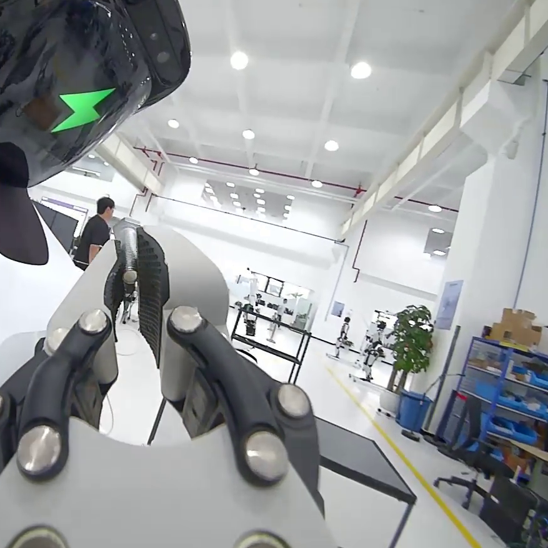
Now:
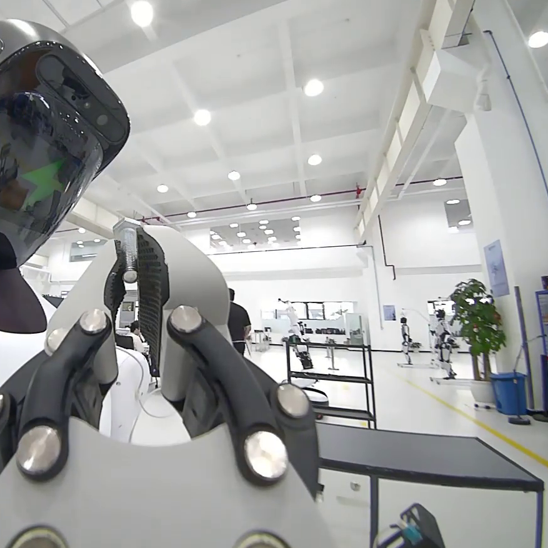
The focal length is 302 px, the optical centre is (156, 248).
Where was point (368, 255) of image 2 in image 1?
[341, 253]
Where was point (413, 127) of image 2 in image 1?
[436, 147]
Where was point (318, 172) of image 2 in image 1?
[330, 159]
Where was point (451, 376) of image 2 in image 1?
[368, 379]
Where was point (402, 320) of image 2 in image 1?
[346, 319]
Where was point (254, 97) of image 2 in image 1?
[298, 59]
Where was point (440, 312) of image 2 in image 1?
[381, 323]
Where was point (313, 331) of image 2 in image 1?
[266, 304]
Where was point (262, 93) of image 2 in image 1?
[308, 57]
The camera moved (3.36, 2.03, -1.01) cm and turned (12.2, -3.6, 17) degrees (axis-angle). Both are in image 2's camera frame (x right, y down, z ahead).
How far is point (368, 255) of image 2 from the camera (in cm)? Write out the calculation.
Match in image 1: (341, 253)
Lens distortion: too large to triangulate
Estimated depth ≈ 642.7 cm
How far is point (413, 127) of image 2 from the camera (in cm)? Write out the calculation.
Match in image 1: (436, 147)
Lens distortion: too large to triangulate
Estimated depth ≈ 412.9 cm
